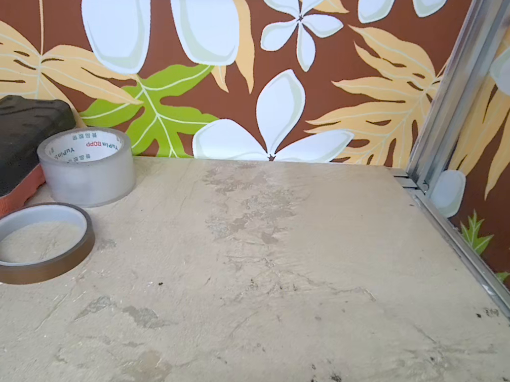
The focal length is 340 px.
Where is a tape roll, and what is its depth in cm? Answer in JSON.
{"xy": [100, 171], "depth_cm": 34.1}
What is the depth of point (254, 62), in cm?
42.0
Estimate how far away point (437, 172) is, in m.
0.478
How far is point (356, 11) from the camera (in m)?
0.390
